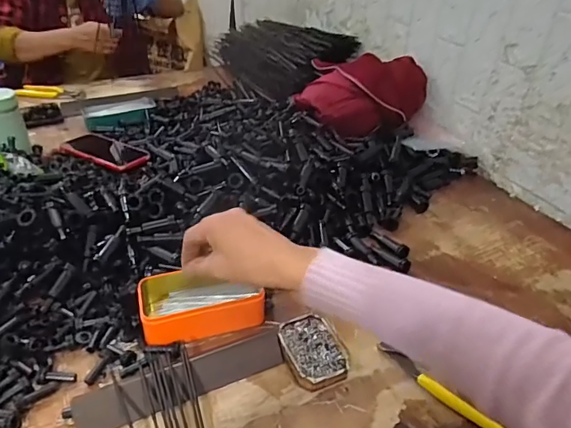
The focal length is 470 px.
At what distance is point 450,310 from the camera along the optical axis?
36.0 cm

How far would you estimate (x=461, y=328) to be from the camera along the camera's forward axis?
35.6 cm

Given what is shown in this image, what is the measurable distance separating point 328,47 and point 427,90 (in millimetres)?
262

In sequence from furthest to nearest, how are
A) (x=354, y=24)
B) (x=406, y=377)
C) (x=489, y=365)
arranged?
(x=354, y=24)
(x=406, y=377)
(x=489, y=365)

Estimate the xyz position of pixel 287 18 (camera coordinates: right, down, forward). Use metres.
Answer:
(0.006, -0.546, 1.311)

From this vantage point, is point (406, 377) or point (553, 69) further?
point (553, 69)

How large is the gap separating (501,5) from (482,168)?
26.5cm

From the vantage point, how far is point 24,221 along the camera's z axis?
588 mm

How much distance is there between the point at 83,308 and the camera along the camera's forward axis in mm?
563

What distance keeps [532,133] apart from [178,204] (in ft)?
1.806

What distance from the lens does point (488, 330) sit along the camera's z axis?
345 millimetres

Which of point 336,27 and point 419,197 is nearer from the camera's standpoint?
point 419,197

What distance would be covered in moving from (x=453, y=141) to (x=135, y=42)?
918 millimetres

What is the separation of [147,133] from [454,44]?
59.9cm

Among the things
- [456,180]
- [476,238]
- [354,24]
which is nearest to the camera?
[476,238]

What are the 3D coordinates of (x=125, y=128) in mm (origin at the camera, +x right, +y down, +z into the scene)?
(-325, -173, 951)

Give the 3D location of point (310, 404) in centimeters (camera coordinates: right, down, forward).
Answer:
(2.6, 19.8, 48.8)

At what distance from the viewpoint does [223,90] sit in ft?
3.680

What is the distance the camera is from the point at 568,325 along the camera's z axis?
1.889ft

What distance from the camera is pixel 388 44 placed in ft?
3.198

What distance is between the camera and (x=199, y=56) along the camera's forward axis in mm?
1892

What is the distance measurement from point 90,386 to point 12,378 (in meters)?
0.078

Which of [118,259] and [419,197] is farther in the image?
[419,197]
